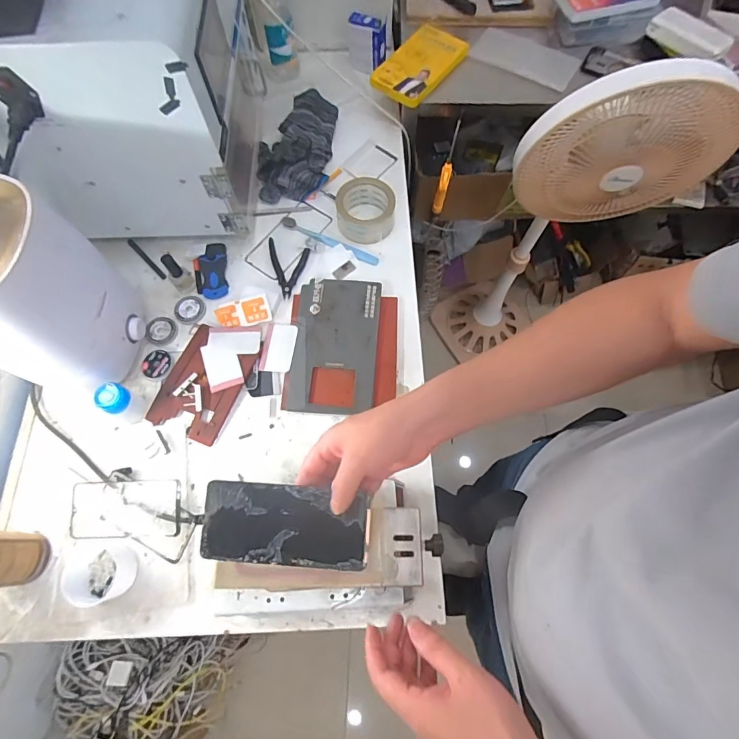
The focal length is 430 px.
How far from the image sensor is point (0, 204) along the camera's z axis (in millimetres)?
462

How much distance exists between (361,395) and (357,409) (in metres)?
0.023

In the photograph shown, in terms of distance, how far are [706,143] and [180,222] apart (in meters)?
0.808

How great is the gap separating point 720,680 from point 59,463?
0.718 meters

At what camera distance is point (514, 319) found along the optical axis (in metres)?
1.464

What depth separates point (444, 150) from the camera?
3.508 feet

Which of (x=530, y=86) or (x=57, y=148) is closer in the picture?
(x=57, y=148)

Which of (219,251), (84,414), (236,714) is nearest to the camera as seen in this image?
(84,414)

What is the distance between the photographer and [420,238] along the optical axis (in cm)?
119.6

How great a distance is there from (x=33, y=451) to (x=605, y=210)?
101.5 cm

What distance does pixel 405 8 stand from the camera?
89.1cm

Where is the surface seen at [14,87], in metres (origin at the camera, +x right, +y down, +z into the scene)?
(-0.391, -0.311, 0.476)

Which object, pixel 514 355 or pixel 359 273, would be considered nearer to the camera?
pixel 514 355

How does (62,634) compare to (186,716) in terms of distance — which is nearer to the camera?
(62,634)

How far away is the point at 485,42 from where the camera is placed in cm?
83.8

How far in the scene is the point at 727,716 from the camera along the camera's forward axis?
198 millimetres

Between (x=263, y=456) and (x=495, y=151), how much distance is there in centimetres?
91.5

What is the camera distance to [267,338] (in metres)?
0.678

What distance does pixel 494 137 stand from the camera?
1115 millimetres

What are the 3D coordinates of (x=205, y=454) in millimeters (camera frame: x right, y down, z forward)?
(-234, 121, 615)

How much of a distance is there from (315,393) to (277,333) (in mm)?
118

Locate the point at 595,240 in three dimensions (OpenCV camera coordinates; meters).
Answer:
(0.744, -0.426, 1.422)

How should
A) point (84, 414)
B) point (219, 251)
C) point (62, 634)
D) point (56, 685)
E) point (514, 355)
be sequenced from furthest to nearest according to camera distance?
point (56, 685), point (219, 251), point (84, 414), point (62, 634), point (514, 355)
